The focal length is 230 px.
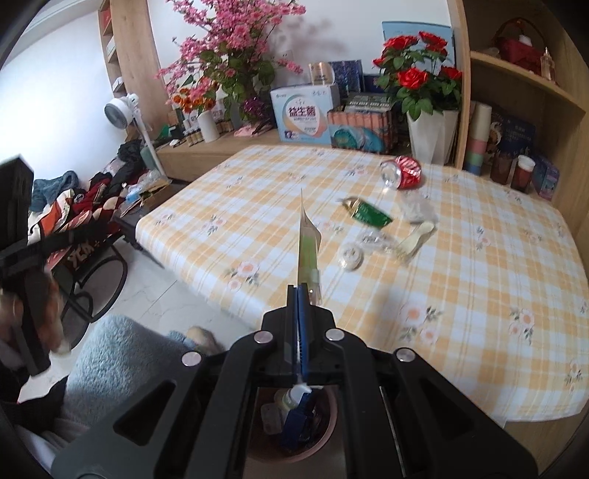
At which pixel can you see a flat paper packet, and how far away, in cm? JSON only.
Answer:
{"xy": [308, 251], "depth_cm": 15.1}

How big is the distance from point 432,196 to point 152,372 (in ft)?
2.29

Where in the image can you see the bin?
[287,456]

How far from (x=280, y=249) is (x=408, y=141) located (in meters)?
0.68

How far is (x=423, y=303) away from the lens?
269 mm

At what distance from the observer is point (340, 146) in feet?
2.35

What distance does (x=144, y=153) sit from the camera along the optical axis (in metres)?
1.48

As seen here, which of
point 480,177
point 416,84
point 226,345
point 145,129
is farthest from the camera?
point 145,129

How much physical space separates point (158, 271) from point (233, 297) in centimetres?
105.6

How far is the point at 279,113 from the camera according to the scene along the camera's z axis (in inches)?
33.12

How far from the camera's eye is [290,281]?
0.34m

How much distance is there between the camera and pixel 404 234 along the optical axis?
37.4 cm

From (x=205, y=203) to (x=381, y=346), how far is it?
0.53m

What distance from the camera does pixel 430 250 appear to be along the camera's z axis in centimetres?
33.5

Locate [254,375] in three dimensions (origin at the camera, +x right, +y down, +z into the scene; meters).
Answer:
(-0.013, 0.045, 0.062)

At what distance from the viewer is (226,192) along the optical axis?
1.960 ft

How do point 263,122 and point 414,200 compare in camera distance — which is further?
point 263,122

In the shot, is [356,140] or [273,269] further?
[356,140]

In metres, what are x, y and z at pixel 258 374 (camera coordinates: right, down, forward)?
(-0.012, 0.046, 0.065)
